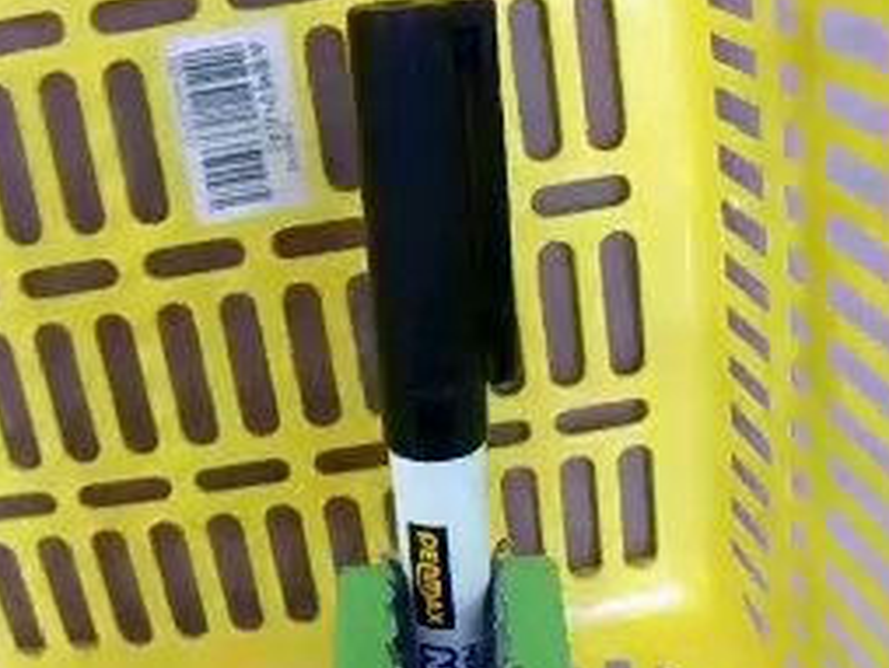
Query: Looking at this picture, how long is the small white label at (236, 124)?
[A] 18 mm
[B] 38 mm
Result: [B]
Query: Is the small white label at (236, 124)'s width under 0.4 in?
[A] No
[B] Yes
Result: [A]
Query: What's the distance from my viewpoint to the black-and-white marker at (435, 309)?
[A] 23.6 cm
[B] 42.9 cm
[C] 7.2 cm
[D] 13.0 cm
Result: [D]
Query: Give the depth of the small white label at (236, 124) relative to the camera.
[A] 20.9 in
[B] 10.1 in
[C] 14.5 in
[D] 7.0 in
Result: [B]
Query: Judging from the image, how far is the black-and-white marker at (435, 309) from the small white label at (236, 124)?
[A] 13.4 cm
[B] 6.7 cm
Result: [A]
